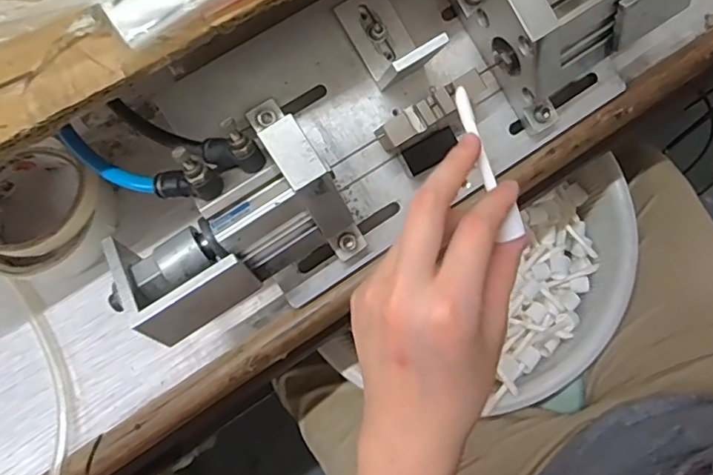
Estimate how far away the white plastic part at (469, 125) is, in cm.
27.5
